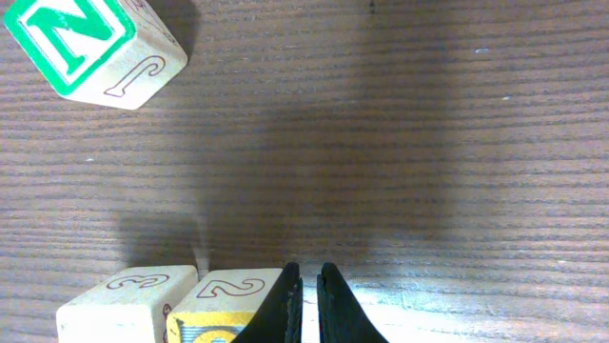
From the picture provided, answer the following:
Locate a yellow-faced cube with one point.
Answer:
[224, 300]

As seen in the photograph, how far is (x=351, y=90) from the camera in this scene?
106 mm

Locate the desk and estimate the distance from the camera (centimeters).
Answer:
[429, 143], 10.5 centimeters

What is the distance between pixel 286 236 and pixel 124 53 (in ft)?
0.25

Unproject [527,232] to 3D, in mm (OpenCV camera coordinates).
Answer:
(75, 21, 104)

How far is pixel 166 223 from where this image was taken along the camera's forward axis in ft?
0.38

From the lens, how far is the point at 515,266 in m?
0.10

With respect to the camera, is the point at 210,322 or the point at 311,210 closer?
the point at 210,322

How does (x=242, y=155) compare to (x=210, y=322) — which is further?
(x=242, y=155)

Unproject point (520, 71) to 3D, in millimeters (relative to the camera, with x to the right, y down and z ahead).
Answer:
(70, -33, 100)

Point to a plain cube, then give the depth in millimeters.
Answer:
(128, 292), 96 millimeters

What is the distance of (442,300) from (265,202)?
2.83 inches

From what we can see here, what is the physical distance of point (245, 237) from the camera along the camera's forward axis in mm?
114

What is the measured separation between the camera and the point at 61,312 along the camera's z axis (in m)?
0.09

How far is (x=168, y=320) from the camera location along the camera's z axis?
0.09 metres

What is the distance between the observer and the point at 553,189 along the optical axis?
0.335 ft

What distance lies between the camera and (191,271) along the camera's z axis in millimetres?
113

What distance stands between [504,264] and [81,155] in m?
0.16
